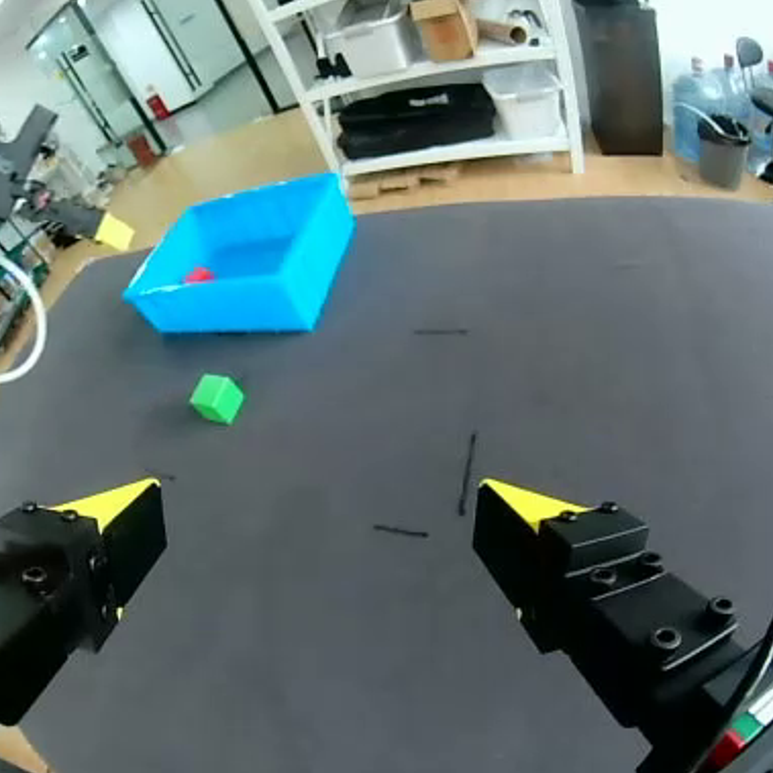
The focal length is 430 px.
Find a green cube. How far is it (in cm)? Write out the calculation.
Pixel: (217, 398)
Edge pixels: (194, 386), (240, 409)
Size in pixels = √((240 - 194)² + (409 - 386)²) = 51 px
Actual size ≈ 4.6 cm
Distance = focal length · actual size / size in pixels = 430 · 4.6 / 51 = 38.8 cm
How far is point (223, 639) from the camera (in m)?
0.241
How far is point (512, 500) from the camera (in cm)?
9.2
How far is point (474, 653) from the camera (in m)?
0.186
